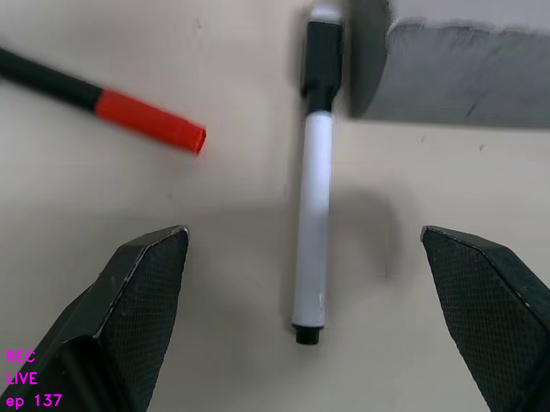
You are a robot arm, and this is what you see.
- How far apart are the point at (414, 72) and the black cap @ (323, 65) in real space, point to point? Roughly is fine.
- ~0.03 m.
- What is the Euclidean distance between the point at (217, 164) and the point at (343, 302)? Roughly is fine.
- ~0.07 m.
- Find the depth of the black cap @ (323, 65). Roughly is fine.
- ~0.12 m.
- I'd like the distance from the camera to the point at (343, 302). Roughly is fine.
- ~0.12 m.
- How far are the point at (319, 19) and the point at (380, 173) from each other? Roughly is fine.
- ~0.06 m.
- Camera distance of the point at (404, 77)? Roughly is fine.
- ~0.11 m.
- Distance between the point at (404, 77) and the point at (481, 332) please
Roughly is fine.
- ~0.08 m.
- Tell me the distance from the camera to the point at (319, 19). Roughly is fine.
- ~0.12 m.
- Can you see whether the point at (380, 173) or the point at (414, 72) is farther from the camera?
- The point at (380, 173).
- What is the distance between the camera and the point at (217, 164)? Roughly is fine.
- ~0.12 m.
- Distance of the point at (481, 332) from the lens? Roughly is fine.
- ~0.07 m.
